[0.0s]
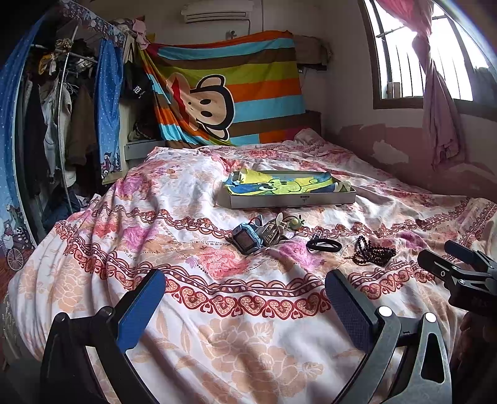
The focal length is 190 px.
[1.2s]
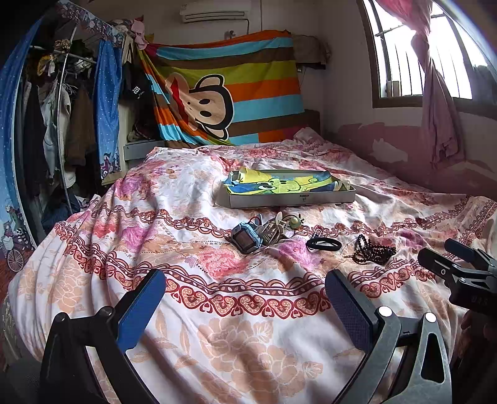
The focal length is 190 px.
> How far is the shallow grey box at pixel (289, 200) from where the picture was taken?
roughly 46.2 centimeters
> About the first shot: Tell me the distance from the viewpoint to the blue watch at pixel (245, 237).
roughly 33.7 centimeters
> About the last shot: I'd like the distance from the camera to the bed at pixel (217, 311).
roughly 17.6 centimeters
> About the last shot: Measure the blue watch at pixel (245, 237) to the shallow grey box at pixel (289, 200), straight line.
roughly 18.2 centimeters
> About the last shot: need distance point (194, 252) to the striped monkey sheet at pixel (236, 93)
roughly 177.6 centimeters
